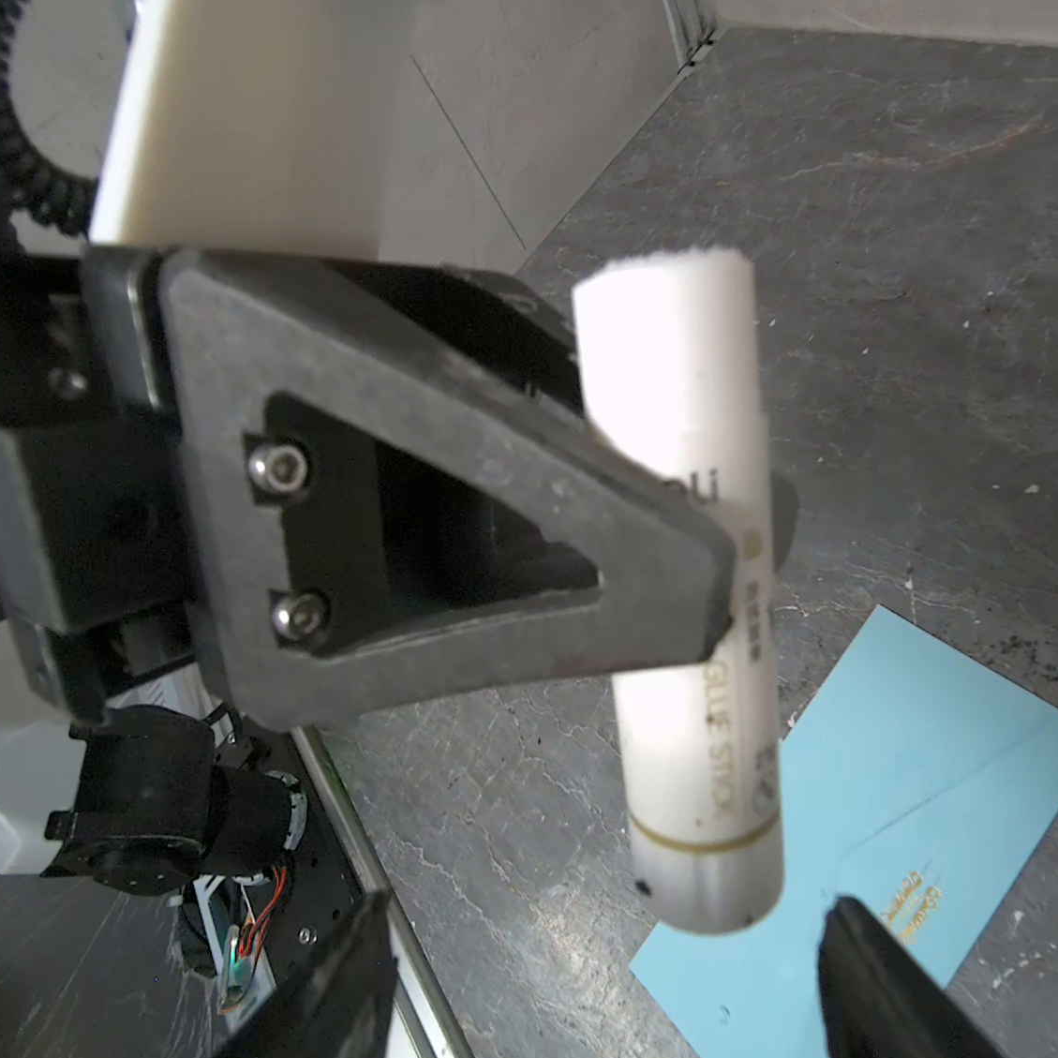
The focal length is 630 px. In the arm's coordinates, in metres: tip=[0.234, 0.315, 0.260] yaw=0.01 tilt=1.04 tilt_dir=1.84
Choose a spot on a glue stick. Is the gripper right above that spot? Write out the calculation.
Glue stick: at (697, 779)
Where the gripper would land: (817, 938)
Error right in the image ~ 0.019 m (measured in the arm's xy plane; from this camera angle, the point appears left of the landing spot)
Error up in the image ~ 0.016 m
Image right, in the arm's axes = (cos(yaw), sin(yaw)) = (cos(0.01), sin(0.01)) = (1.000, 0.010)
Image up, in the arm's axes = (-sin(yaw), cos(yaw)) = (-0.010, 1.000)
Move = error right * image right + error up * image up = 0.019 * (1.000, 0.010) + 0.016 * (-0.010, 1.000) = (0.019, 0.016) m
Goal = tip + move = (0.234, 0.315) + (0.019, 0.016) = (0.253, 0.331) m
Distance to move = sqrt(0.019**2 + 0.016**2) = 0.025 m
Lined up (within 0.02 m)? 0.025 >= 0.02, so no
